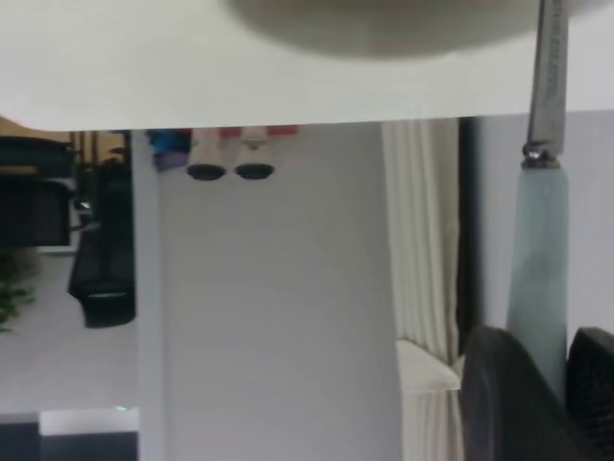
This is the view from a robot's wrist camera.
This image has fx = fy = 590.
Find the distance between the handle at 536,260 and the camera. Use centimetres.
11.7cm
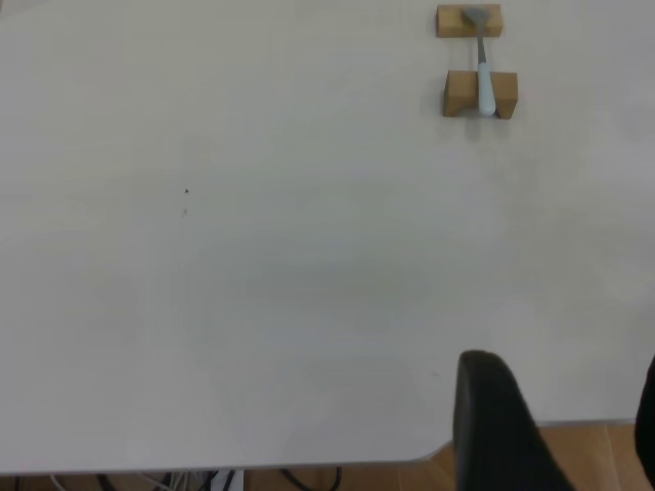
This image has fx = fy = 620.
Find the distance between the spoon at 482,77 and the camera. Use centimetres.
55.4cm
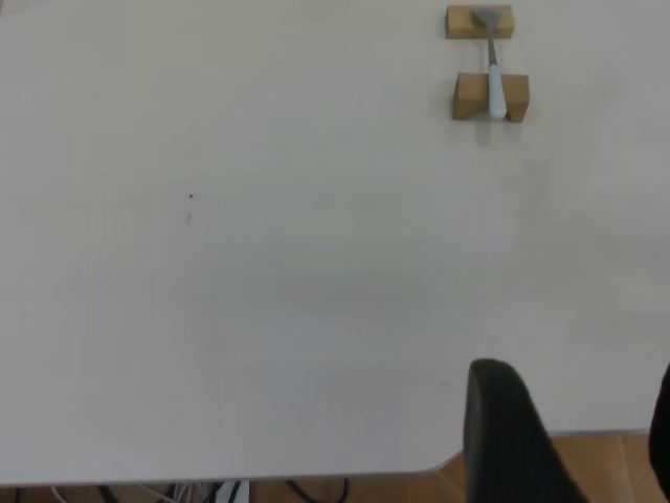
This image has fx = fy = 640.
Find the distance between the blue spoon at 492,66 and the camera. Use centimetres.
57.0cm
